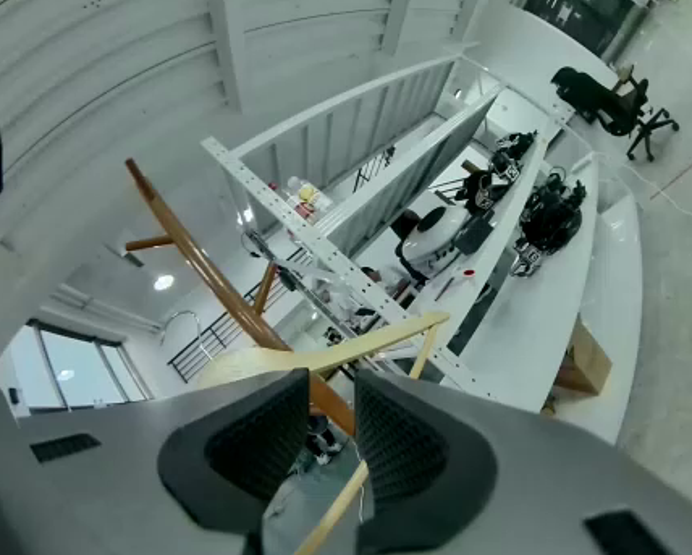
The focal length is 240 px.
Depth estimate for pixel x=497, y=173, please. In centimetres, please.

113.7 centimetres

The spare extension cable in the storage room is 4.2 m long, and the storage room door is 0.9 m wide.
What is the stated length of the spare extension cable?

4.2 m

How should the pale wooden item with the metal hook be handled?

Grip it firmly without squeezing hard

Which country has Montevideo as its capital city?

Uruguay

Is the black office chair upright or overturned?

Upright

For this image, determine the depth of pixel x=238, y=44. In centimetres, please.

92.5 centimetres

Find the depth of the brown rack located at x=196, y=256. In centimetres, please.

36.5 centimetres

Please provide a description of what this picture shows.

A wide-angle view from a gripper shows a pale wooden hanger in front of a brown wooden stand with pegs, with white metal shelving holding assorted equipment and a black office chair in a bright indoor space.

